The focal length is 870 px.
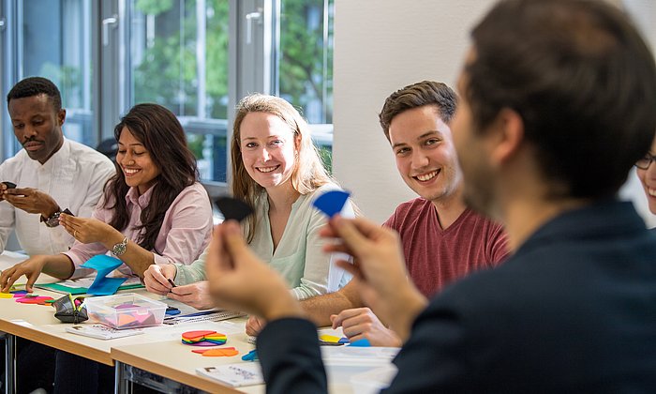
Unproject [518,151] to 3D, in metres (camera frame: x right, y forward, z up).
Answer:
(0.20, 0.89, 0.05)

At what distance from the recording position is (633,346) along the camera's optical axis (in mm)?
878

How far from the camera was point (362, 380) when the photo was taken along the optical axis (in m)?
1.79

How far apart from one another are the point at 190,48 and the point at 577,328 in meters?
4.38

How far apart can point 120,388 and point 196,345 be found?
0.22m

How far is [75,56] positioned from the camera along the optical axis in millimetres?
5824

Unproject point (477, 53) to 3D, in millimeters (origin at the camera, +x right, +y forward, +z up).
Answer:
(156, 907, 149)

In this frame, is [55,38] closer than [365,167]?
No

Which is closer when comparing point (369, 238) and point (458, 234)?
point (369, 238)

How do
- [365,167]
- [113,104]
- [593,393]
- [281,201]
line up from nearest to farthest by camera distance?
[593,393]
[281,201]
[365,167]
[113,104]

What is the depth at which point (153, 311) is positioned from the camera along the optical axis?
2.46 metres

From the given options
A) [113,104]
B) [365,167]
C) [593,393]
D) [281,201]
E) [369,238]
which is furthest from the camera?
[113,104]

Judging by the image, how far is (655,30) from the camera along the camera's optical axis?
2588mm

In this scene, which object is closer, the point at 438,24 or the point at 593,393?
the point at 593,393

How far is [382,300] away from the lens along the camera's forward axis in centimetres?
109

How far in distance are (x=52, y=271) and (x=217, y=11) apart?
213 cm

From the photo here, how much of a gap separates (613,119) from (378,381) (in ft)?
3.40

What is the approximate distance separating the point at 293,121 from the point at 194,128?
225cm

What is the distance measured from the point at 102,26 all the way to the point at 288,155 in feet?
10.4

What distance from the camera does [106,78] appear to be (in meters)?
5.58

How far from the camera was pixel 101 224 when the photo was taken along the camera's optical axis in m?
3.02

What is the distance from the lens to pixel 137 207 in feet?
11.0

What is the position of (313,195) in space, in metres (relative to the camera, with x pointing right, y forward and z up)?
(-0.05, 2.85, 0.00)
